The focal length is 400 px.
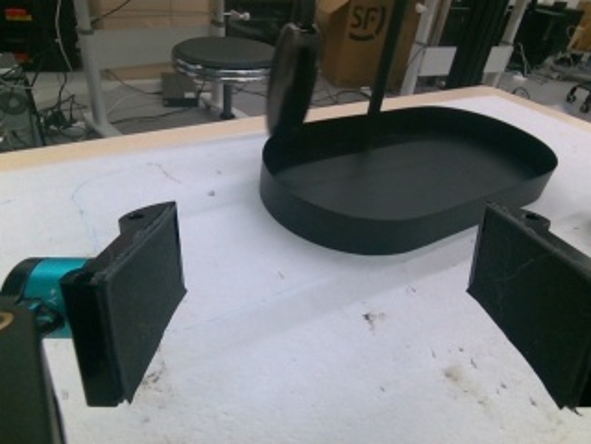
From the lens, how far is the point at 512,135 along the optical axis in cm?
42.1

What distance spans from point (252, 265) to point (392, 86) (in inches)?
111.33

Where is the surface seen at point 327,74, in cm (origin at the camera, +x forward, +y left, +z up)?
(279.4, -22.4, 102.4)

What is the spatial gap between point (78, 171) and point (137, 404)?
0.217 meters

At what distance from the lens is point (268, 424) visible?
17.2cm

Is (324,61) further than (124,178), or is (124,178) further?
(324,61)

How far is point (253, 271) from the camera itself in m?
0.249

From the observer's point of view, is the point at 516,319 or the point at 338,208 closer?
the point at 516,319

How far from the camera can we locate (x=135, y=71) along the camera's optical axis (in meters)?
2.321

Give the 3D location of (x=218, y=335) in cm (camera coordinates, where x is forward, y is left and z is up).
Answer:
(20.7, 4.0, -5.9)

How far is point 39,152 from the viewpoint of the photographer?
0.338m

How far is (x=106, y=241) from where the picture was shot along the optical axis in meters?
0.256

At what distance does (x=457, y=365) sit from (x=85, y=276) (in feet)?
0.641

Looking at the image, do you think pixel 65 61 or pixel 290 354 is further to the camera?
pixel 65 61

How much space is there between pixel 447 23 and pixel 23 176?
290.6 cm

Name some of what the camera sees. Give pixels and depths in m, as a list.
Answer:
- black oval tray (416, 174): 0.374 m

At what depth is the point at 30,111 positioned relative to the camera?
4.424 feet

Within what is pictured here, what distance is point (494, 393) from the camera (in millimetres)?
197
